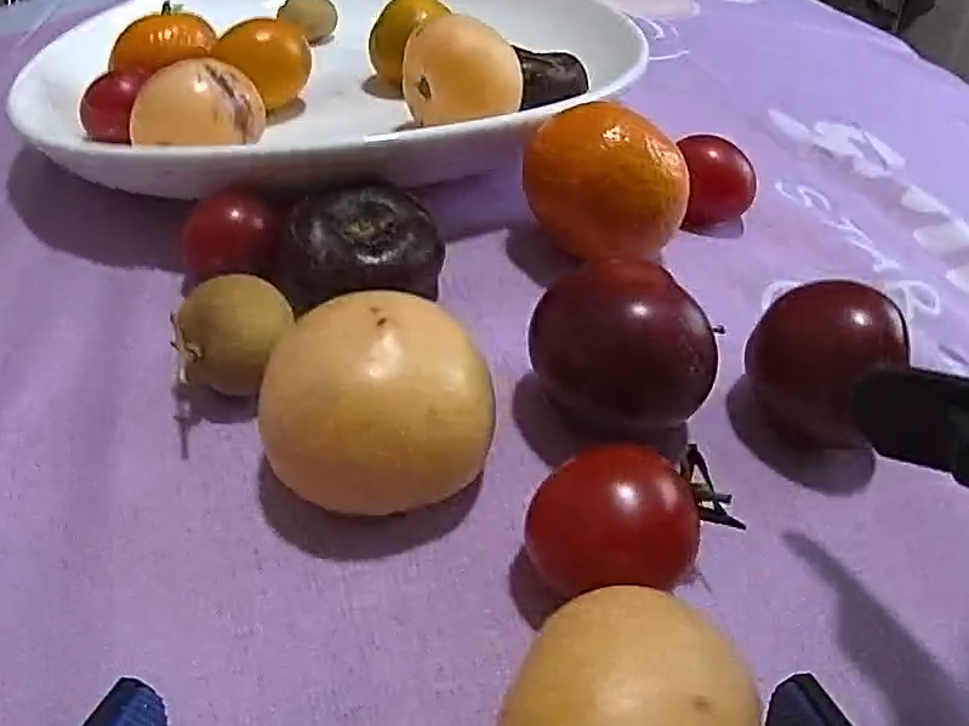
### From the camera's view, which side of the red tomato @ (x=611, y=519) faces away from the large yellow fruit @ (x=377, y=400), left or right, so a sideways reach there won't hit the large yellow fruit @ (x=377, y=400)? Answer in JSON.
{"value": "right"}

### With scissors working down from the picture's top, which of the red tomato @ (x=611, y=519) or the large yellow fruit @ (x=377, y=400) do they reach first? Answer in JSON.
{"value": "the large yellow fruit"}

### If the red tomato @ (x=611, y=519) were knocked directly away from the large yellow fruit @ (x=377, y=400), would it slide toward the left or right edge of the picture? Answer in JSON.
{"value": "right"}

